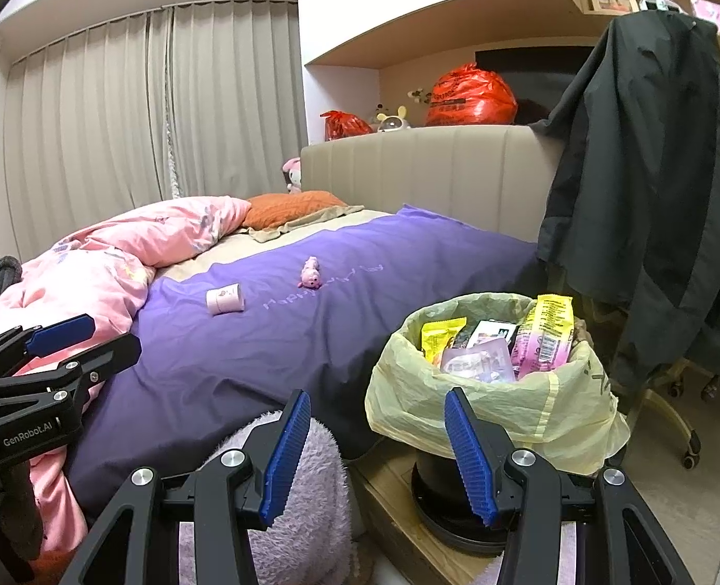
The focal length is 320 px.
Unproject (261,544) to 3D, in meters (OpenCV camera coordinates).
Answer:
(-0.100, 0.238, 0.227)

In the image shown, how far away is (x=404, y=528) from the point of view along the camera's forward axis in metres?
0.351

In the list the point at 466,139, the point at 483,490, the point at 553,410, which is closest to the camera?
the point at 483,490

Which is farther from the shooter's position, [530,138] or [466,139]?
[466,139]

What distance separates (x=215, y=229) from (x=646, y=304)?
1.262 m

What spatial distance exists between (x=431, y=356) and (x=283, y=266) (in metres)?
0.500

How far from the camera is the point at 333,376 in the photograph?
38.8 cm

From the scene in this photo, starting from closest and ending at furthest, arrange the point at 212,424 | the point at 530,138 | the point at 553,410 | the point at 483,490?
the point at 483,490
the point at 553,410
the point at 212,424
the point at 530,138

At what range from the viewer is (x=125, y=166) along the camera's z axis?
5.484 ft

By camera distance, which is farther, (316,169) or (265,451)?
(316,169)

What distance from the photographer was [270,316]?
0.536 m

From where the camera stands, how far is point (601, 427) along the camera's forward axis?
0.783ft

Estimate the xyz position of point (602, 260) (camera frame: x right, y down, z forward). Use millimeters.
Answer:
(472, -74, 495)

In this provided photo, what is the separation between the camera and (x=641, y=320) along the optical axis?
403 mm

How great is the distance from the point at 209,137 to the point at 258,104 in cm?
47.2

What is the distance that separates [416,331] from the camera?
387mm

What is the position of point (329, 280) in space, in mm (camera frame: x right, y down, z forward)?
(-62, -24, 644)

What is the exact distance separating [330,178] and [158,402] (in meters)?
1.411

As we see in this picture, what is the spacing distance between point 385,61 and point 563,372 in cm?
209.4

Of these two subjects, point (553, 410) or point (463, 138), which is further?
point (463, 138)

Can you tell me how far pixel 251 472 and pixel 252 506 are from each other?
13 millimetres

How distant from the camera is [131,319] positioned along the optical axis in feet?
1.748

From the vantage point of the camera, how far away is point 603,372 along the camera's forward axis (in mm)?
248
